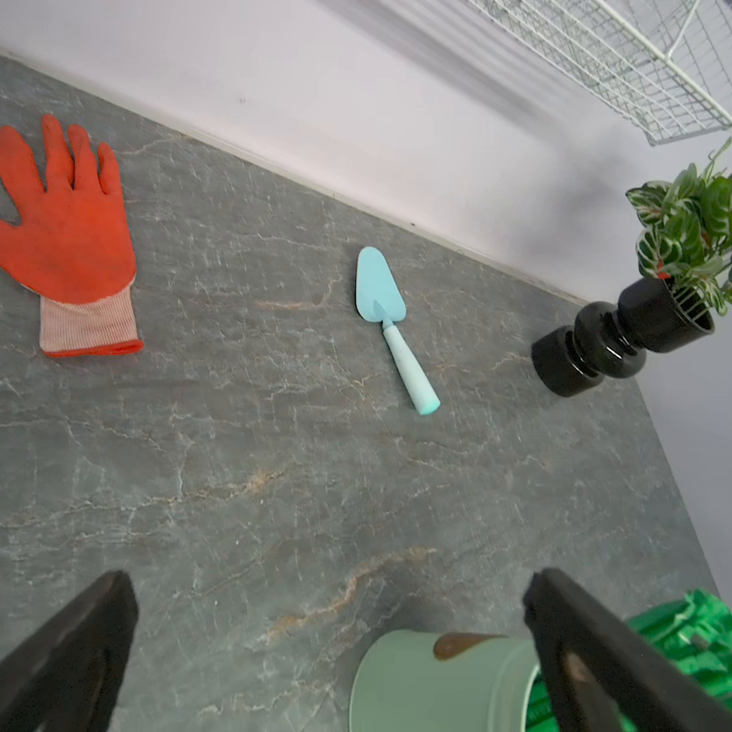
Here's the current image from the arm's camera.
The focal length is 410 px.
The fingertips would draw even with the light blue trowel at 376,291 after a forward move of 413 mm.
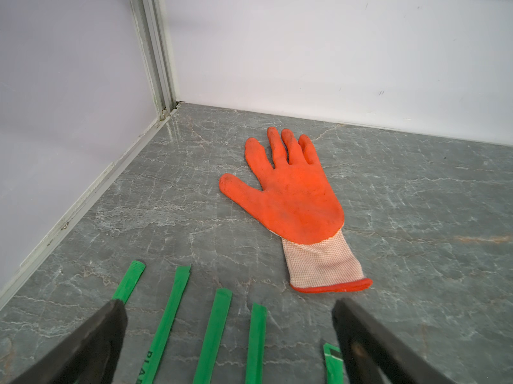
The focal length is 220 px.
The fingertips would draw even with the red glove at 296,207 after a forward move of 148 mm.
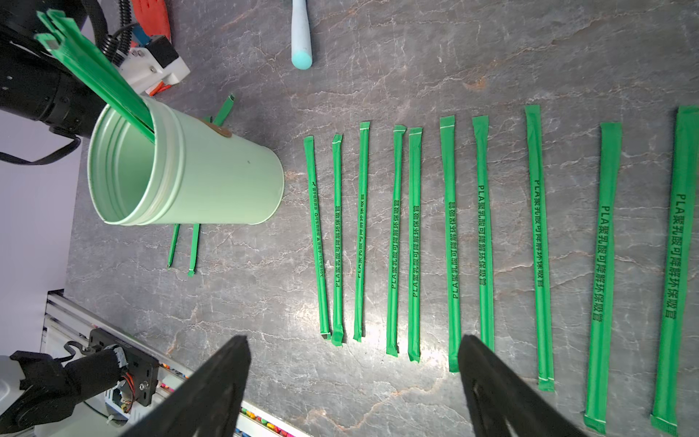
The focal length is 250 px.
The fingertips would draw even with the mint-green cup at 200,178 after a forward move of 149 mm.
